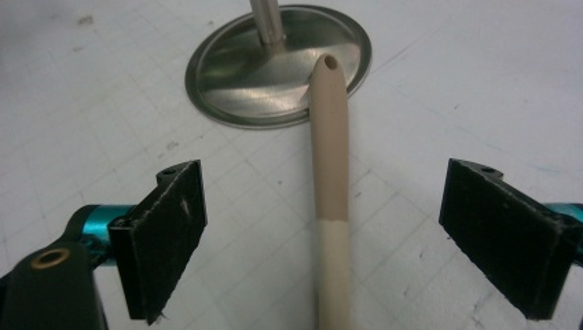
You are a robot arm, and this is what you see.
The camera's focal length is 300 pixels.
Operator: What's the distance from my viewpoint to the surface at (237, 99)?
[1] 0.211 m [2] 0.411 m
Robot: 1
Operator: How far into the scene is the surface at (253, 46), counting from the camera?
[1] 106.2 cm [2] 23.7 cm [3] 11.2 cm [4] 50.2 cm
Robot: 2
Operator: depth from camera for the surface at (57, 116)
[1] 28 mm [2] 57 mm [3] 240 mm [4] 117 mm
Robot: 3
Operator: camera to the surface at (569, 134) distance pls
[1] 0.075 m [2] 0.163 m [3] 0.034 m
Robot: 2
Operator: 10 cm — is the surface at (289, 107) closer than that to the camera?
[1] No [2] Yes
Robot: 1
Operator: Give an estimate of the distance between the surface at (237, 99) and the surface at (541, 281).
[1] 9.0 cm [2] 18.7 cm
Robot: 2
